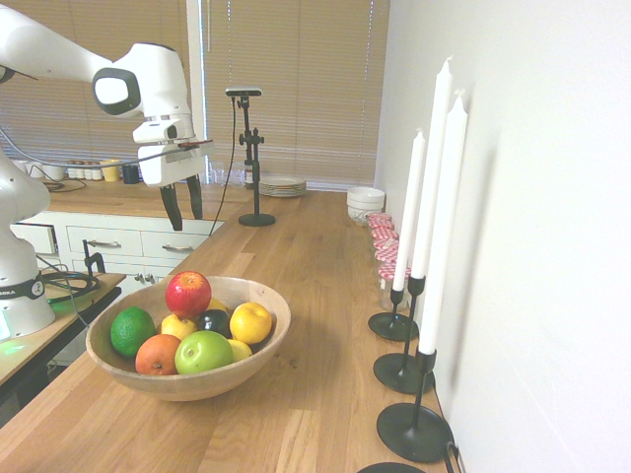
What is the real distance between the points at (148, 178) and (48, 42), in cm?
36.2
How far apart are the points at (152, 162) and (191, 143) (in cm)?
14.0
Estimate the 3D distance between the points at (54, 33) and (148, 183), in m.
0.385
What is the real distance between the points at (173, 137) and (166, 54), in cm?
14.7
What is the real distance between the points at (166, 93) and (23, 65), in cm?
30.8
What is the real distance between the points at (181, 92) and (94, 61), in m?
0.258
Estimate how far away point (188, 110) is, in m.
0.749
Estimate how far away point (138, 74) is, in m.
0.702
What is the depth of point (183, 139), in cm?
75.5
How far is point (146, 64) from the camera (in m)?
0.692
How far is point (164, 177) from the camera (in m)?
0.703
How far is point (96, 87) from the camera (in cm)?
71.5
